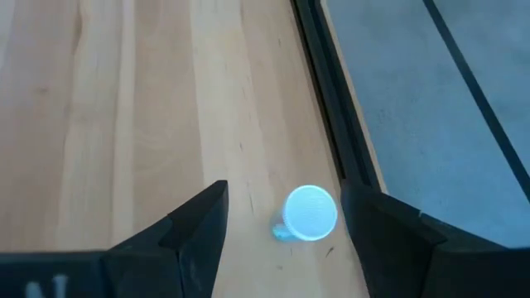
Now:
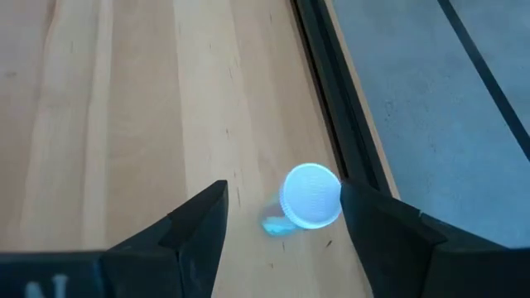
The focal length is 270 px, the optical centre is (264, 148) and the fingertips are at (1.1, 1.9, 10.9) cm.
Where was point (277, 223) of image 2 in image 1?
[285, 230]
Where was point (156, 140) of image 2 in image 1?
[178, 153]
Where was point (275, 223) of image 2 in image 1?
[283, 229]
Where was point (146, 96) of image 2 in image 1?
[167, 112]
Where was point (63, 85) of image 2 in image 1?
[91, 101]
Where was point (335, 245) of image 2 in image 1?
[336, 251]
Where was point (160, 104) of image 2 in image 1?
[180, 120]
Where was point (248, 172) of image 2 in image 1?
[260, 183]
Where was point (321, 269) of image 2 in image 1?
[324, 272]
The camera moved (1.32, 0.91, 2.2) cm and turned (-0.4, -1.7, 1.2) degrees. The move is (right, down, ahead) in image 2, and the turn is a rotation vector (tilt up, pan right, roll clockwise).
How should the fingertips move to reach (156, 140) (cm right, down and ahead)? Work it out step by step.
In image 1: (178, 153)
Lens distortion: small
With the camera's turn undone = (178, 153) rotated by (0.4, 1.7, -1.2) degrees = (187, 153)
Shift in x = 187 - 156 = 31 px
Pixels from centre = 187 - 264 = -77 px
Depth = (focal length * move right - pixels from centre * move ahead) / shift = (270 * 1.32 - (-77) * 2.2) / 31 = (356.4 - (-169.4)) / 31 = 525.8 / 31 = 17.0 cm
Right of the camera = (x - centre x) * depth / focal length = (156 - 264) * 17.0 / 270 = -6.8 cm
Down from the camera = (y - centre y) * depth / focal length = (140 - 148) * 17.0 / 270 = -0.5 cm
Offset = (right, down, depth) - fingertips = (-6.8, -0.5, 17.0) - (1.1, 1.9, 10.9) = (-7.9, -2.4, 6.1) cm
Would closing now pinch that exact spot? no
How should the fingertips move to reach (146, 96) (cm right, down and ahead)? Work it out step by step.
In image 1: (167, 112)
Lens distortion: small
With the camera's turn undone = (167, 112) rotated by (0.4, 1.7, -1.2) degrees = (175, 112)
Shift in x = 175 - 146 = 29 px
Pixels from centre = 175 - 264 = -89 px
Depth = (focal length * move right - pixels from centre * move ahead) / shift = (270 * 1.32 - (-89) * 2.2) / 29 = (356.4 - (-195.8)) / 29 = 552.2 / 29 = 19.0 cm
Right of the camera = (x - centre x) * depth / focal length = (146 - 264) * 19.0 / 270 = -8.3 cm
Down from the camera = (y - centre y) * depth / focal length = (96 - 148) * 19.0 / 270 = -3.7 cm
Offset = (right, down, depth) - fingertips = (-8.3, -3.7, 19.0) - (1.1, 1.9, 10.9) = (-9.4, -5.6, 8.1) cm
Would closing now pinch that exact spot? no
